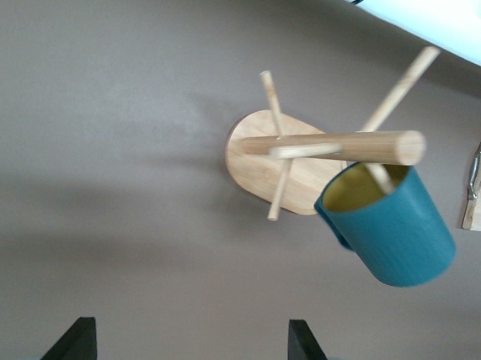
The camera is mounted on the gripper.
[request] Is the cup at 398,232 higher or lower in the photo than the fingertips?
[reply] Higher.
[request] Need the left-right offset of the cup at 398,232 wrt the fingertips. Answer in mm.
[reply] Right 152 mm.
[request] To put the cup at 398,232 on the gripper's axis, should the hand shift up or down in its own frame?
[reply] Up.
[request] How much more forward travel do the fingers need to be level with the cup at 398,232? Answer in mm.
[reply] About 90 mm.
